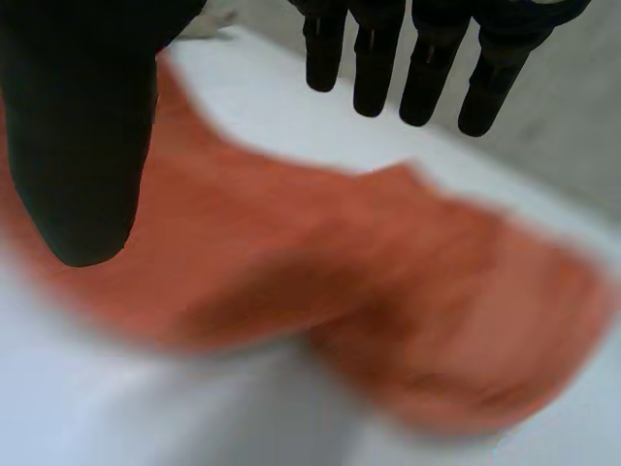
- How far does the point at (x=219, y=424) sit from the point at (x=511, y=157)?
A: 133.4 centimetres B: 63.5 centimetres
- B: 63.5 centimetres
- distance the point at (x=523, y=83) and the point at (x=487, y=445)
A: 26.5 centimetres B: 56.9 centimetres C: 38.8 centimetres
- B: 56.9 centimetres
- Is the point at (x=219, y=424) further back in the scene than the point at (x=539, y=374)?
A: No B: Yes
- A: No
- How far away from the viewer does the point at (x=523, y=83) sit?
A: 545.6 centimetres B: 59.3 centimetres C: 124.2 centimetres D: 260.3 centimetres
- B: 59.3 centimetres
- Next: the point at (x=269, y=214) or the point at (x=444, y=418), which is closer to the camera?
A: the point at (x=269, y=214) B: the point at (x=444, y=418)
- B: the point at (x=444, y=418)
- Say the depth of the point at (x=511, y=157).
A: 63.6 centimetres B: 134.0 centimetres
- A: 63.6 centimetres
